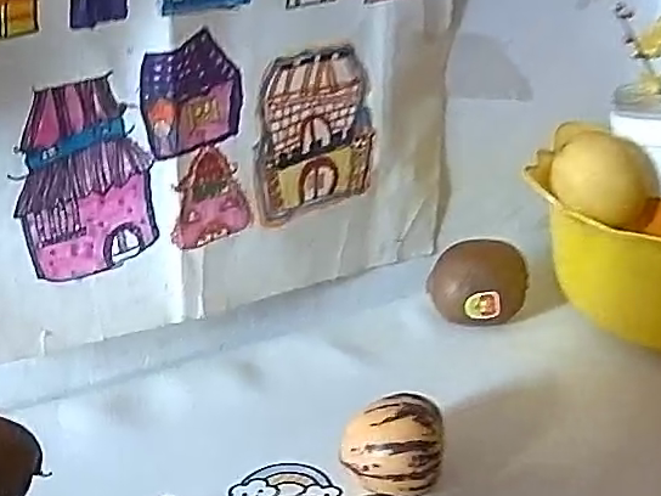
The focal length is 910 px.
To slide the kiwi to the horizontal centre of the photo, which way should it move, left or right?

left

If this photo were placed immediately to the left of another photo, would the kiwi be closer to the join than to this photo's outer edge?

yes

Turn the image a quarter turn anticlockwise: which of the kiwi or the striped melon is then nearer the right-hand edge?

the striped melon

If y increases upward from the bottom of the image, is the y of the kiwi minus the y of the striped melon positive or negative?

positive

